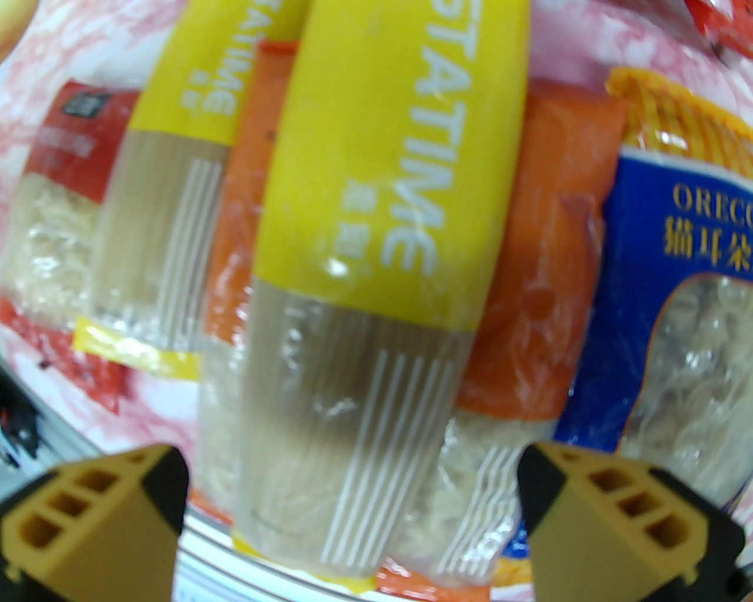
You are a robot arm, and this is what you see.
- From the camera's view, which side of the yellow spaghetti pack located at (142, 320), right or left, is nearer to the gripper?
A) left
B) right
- B
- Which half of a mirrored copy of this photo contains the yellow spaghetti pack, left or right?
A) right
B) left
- A
